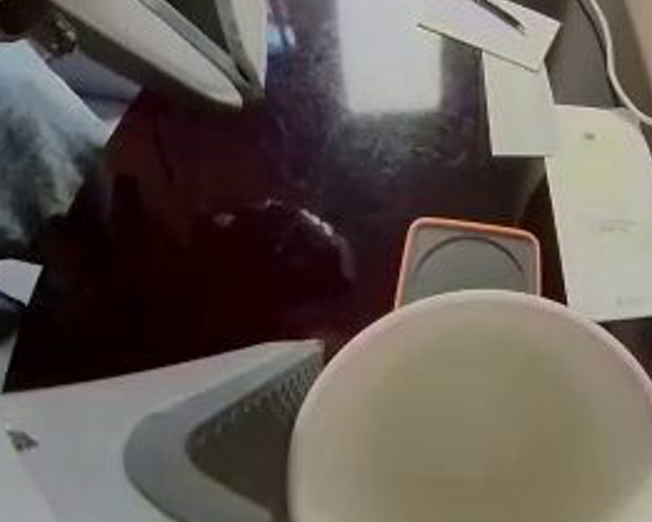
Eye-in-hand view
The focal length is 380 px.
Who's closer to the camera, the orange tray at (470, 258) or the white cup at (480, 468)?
The white cup, I think.
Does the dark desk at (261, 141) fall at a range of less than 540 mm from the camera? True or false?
true
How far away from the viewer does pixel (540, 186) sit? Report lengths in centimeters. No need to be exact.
27 cm, roughly.
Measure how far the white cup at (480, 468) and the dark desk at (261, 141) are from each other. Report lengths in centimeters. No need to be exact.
approx 30 cm
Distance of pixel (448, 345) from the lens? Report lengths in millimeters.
The depth is 97 mm.
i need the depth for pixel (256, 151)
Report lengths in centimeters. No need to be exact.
Pixel (256, 151) sits about 33 cm away.
